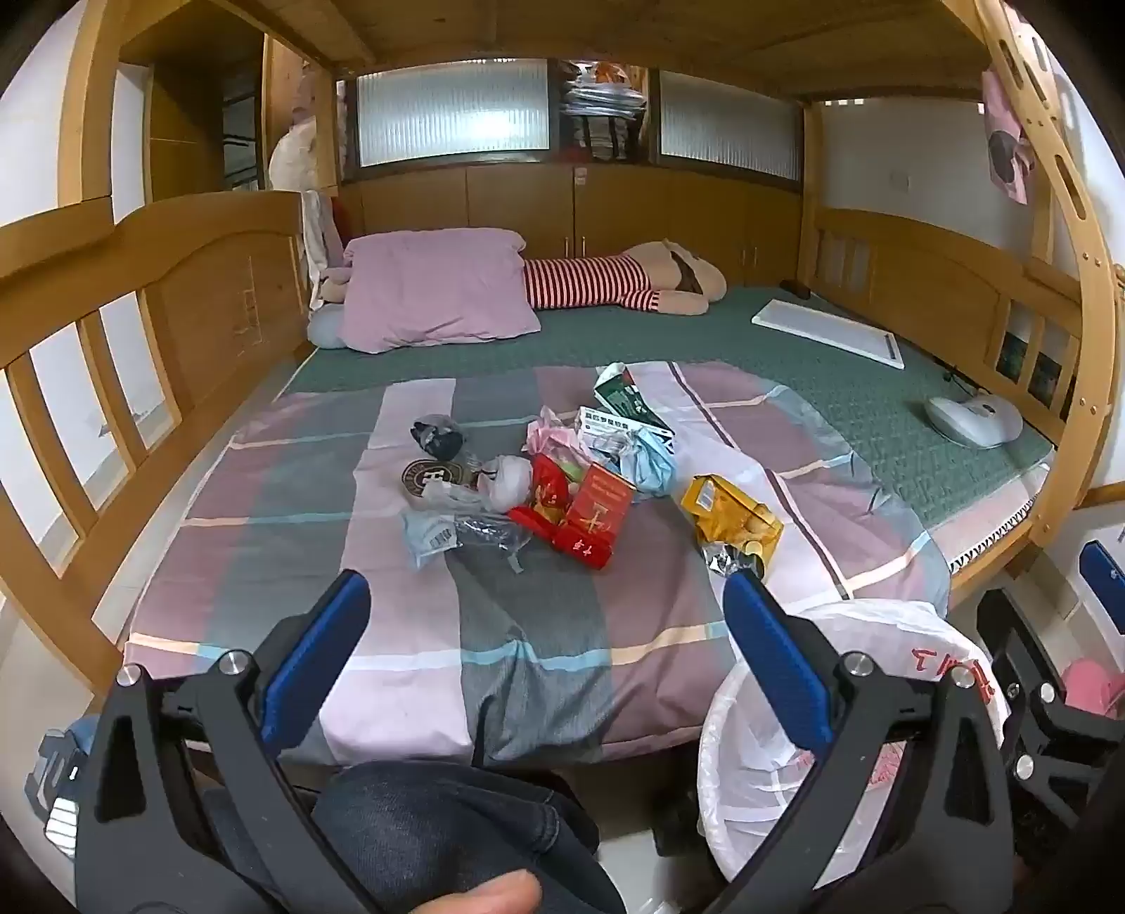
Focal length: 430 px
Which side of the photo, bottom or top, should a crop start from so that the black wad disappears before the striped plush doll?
Bottom.
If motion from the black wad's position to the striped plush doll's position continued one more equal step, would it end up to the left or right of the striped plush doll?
Right.
